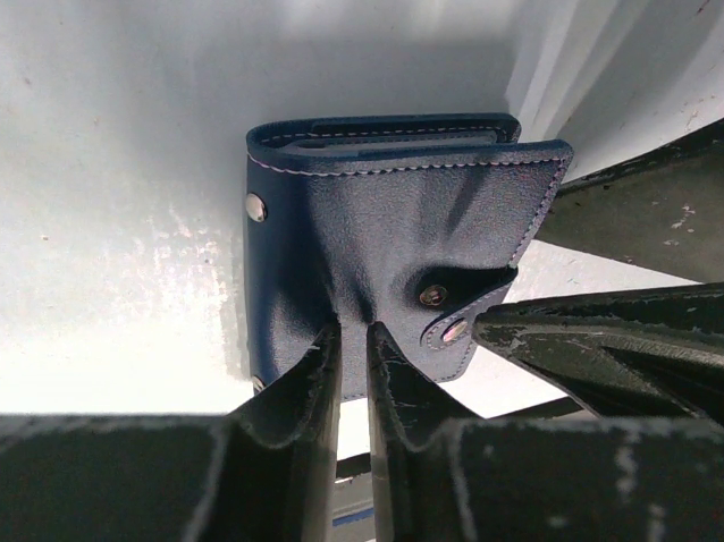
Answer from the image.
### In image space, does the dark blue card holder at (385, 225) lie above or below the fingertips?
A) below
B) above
B) above

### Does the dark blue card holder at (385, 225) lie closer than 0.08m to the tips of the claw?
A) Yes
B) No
A) Yes

